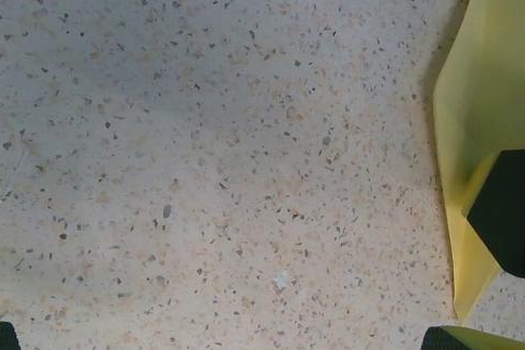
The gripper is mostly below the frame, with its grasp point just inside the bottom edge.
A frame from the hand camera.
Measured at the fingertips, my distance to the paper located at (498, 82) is 0.242 metres.
